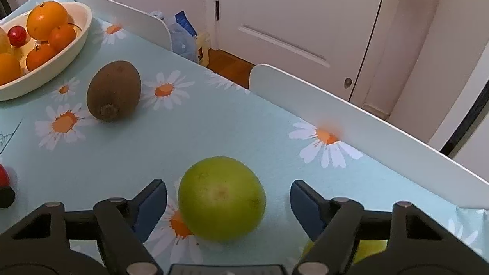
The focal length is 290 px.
Suppose the photo is turned upside down. Does the green apple at [221, 196] end up nearer the top than the large orange at [50, 15]?
=> Yes
Dragging both straight at the camera, does the brown kiwi at [112, 97] reach it before the green apple at [221, 196]?
=> No
If you reflected this image in a mirror held along its side edge, would the reflection show the brown kiwi at [112, 97] to the right or left of the green apple at [221, 196]?
=> Right
